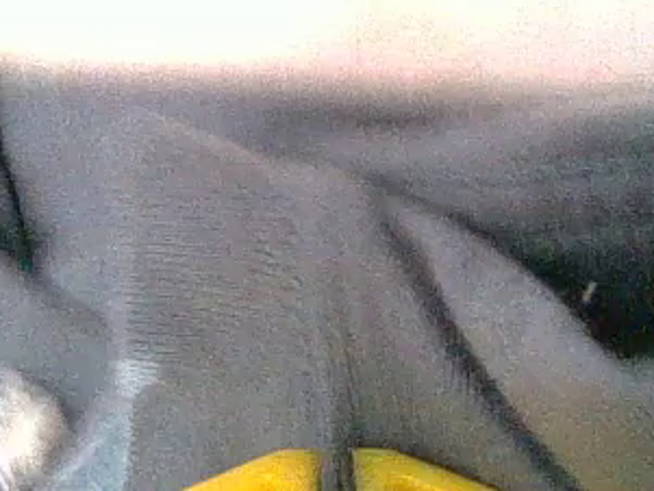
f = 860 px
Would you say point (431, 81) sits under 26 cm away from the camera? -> Yes.
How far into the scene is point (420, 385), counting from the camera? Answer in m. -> About 0.11 m.
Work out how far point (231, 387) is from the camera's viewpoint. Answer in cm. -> About 13 cm.
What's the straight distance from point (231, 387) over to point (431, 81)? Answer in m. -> About 0.05 m.
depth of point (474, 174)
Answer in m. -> About 0.11 m.
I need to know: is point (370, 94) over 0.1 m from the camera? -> Yes.
